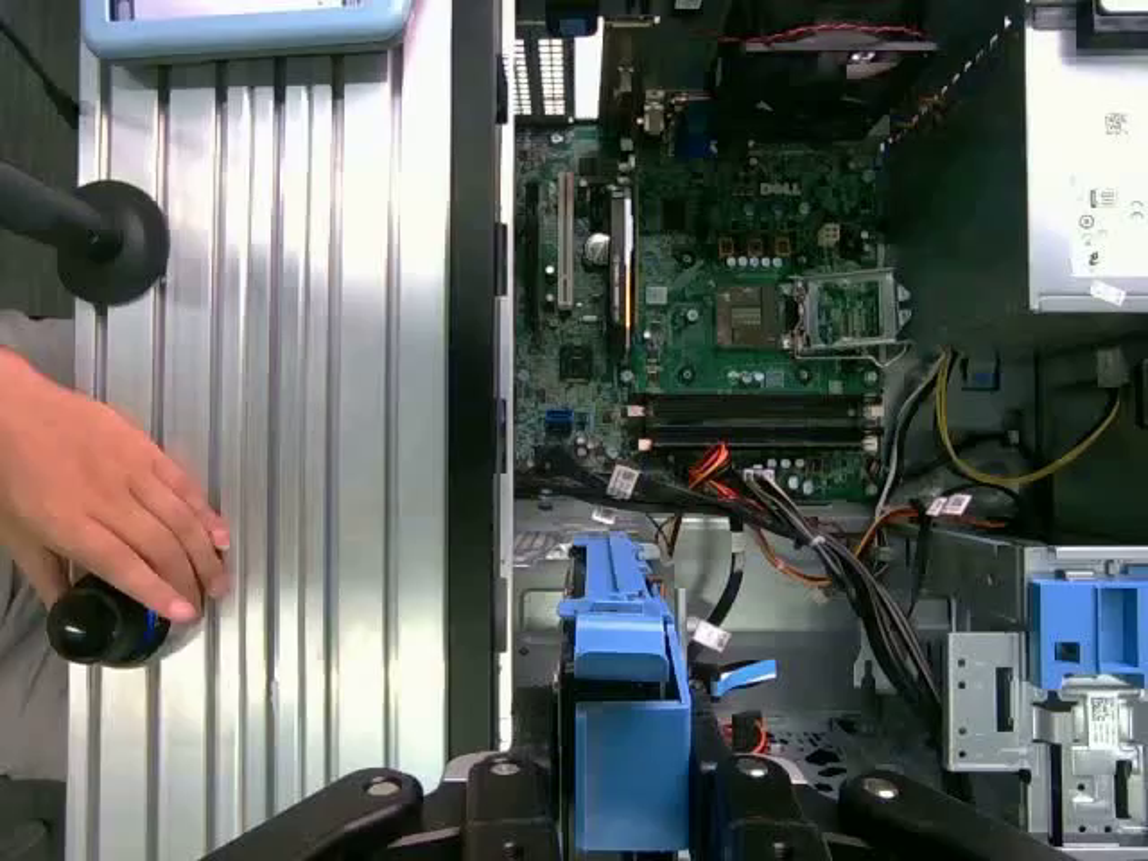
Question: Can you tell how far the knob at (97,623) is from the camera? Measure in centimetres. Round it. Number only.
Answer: 42

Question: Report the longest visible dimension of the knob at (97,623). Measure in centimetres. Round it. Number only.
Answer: 6

